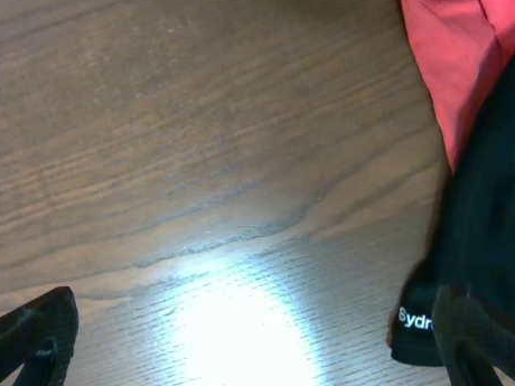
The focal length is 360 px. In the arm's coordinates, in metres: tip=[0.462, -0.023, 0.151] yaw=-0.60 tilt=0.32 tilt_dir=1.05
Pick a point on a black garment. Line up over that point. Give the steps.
Black garment: at (513, 251)
Where the gripper would land: (258, 209)
Gap right in the picture ≈ 0.166 m
Gap up in the picture ≈ -0.022 m
Picture right, in the arm's axes = (cos(yaw), sin(yaw)) = (cos(-0.60), sin(-0.60)) = (0.825, -0.565)
Picture up, in the arm's axes = (-sin(yaw), cos(yaw)) = (0.565, 0.825)
Move = gap right × picture right + gap up × picture up = 0.166 × (0.825, -0.565) + (-0.022) × (0.565, 0.825) = (0.125, -0.112) m
Goal = tip + move = (0.462, -0.023) + (0.125, -0.112) = (0.587, -0.135) m
Length of the move = √(0.125² + (-0.112)²) = 0.168 m
Lined up to begin with (within 0.02 m)? 0.168 ≥ 0.02, so no
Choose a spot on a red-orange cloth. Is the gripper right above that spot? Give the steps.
Red-orange cloth: at (470, 20)
Where the gripper would land: (258, 209)
Gap right in the picture ≈ 0.129 m
Gap up in the picture ≈ 0.122 m
Picture right, in the arm's axes = (cos(yaw), sin(yaw)) = (cos(-0.60), sin(-0.60)) = (0.825, -0.565)
Picture up, in the arm's axes = (-sin(yaw), cos(yaw)) = (0.565, 0.825)
Move = gap right × picture right + gap up × picture up = 0.129 × (0.825, -0.565) + 0.122 × (0.565, 0.825) = (0.175, 0.028) m
Goal = tip + move = (0.462, -0.023) + (0.175, 0.028) = (0.637, 0.005) m
Length of the move = √(0.175² + 0.028²) = 0.177 m
Lined up (within 0.02 m)? 0.177 ≥ 0.02, so no
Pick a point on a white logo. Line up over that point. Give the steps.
White logo: at (420, 320)
Where the gripper would land: (258, 209)
Gap right in the picture ≈ 0.113 m
Gap up in the picture ≈ -0.075 m
Picture right, in the arm's axes = (cos(yaw), sin(yaw)) = (cos(-0.60), sin(-0.60)) = (0.825, -0.565)
Picture up, in the arm's axes = (-sin(yaw), cos(yaw)) = (0.565, 0.825)
Move = gap right × picture right + gap up × picture up = 0.113 × (0.825, -0.565) + (-0.075) × (0.565, 0.825) = (0.051, -0.126) m
Goal = tip + move = (0.462, -0.023) + (0.051, -0.126) = (0.513, -0.149) m
Length of the move = √(0.051² + (-0.126)²) = 0.136 m
Lined up to begin with (within 0.02 m)? 0.136 ≥ 0.02, so no
